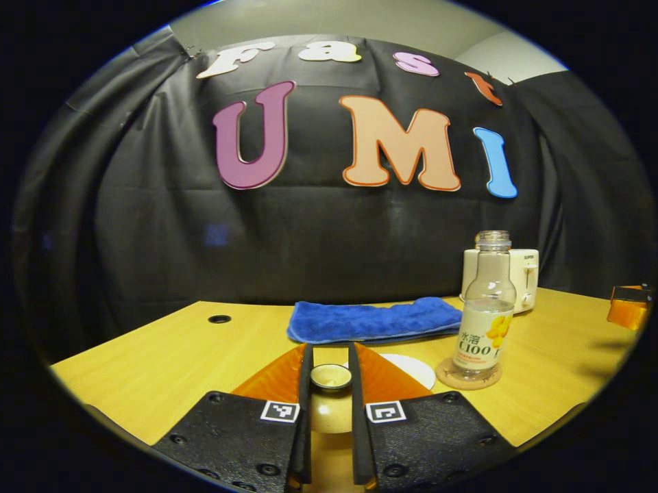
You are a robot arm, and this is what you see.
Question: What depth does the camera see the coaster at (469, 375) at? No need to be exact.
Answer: 168 millimeters

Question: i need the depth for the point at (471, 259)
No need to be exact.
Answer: 486 millimeters

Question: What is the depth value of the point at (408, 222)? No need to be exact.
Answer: 535 millimeters

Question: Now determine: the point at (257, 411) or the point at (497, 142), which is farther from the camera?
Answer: the point at (497, 142)

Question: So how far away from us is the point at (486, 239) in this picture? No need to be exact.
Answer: 188 millimeters

